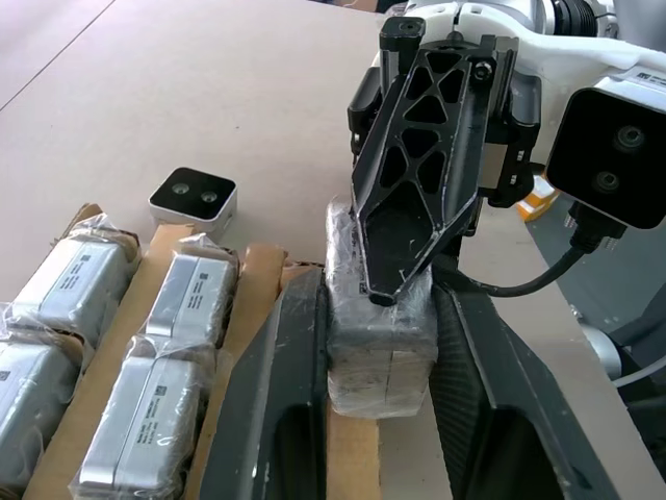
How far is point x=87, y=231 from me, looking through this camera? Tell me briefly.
About 17.5cm.
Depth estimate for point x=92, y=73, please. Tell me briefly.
Depth: 34.0cm.
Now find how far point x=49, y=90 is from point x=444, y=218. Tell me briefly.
About 35.8cm.
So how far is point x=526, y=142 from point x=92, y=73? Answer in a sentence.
I'd say 35.7cm.
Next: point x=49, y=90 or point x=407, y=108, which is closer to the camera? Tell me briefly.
Point x=407, y=108.
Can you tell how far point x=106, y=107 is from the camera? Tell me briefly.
About 31.1cm.
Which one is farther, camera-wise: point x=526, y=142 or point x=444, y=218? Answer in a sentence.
Point x=526, y=142, it's more distant.
